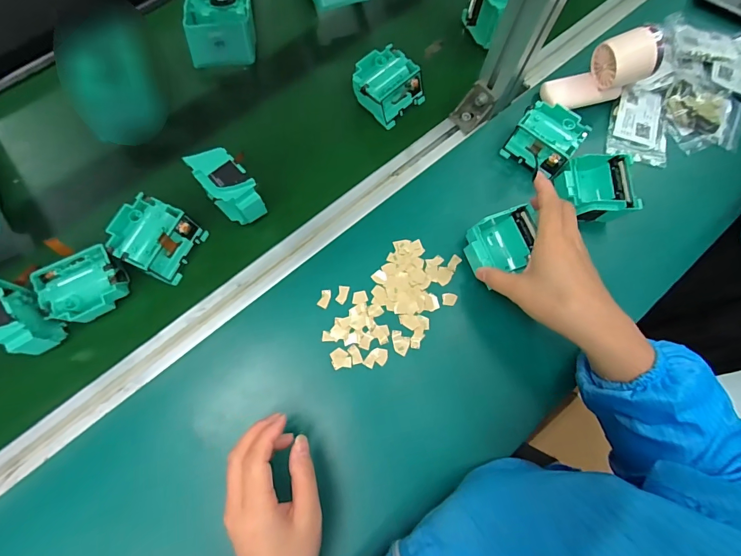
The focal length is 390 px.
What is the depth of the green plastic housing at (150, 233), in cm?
43.3
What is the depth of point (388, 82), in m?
0.49
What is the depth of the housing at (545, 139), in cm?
48.5
